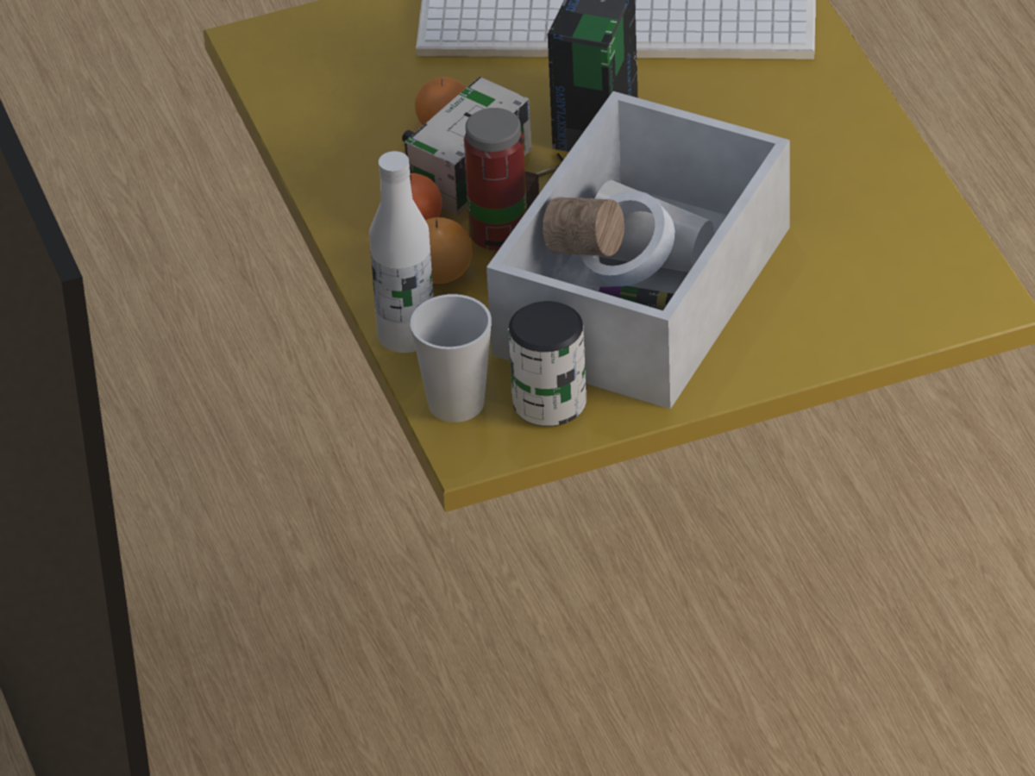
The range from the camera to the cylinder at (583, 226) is 15.7 ft.
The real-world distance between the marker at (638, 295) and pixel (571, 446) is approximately 0.7 ft.
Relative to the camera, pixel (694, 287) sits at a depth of 15.6 ft.
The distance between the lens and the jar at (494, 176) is 16.1 ft.
